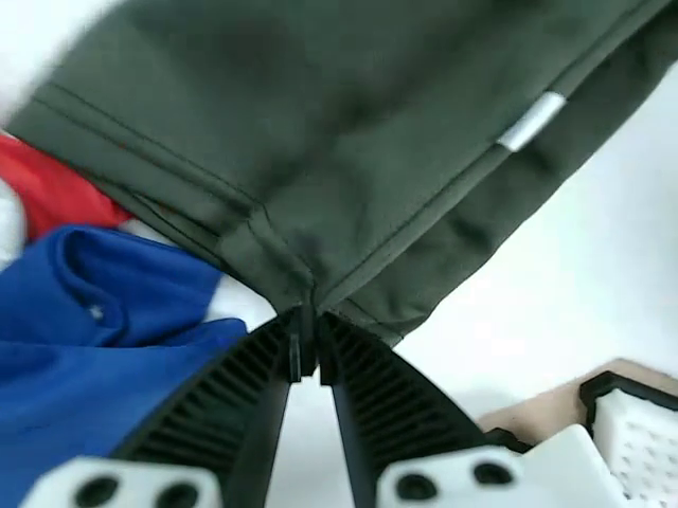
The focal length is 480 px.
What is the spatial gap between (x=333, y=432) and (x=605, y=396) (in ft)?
0.40

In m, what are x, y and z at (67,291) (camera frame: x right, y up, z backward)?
(-0.095, -0.013, -0.168)

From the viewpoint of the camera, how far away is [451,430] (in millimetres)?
87

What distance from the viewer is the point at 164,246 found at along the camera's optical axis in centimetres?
17.5

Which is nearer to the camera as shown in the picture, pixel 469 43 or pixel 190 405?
pixel 190 405

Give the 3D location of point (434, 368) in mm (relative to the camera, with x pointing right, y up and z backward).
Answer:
(42, -50, -209)

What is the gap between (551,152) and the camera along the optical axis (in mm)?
169

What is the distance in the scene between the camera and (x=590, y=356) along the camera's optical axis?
20.4 cm

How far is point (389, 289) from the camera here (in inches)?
7.28

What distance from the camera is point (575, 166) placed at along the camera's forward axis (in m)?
0.17

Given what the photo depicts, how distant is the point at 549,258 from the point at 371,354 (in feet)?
0.36

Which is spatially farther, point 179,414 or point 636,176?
point 636,176

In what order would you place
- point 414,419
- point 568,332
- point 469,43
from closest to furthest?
point 414,419 < point 469,43 < point 568,332

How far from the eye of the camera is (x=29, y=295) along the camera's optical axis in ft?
0.53

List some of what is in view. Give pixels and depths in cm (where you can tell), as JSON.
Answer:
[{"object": "dark green shirt", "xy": [350, 159]}, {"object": "blue shirt", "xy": [96, 339], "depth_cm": 17.5}]

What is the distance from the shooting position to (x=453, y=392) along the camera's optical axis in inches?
8.40

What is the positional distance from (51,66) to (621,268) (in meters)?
0.22

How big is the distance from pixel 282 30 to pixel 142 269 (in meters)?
0.10
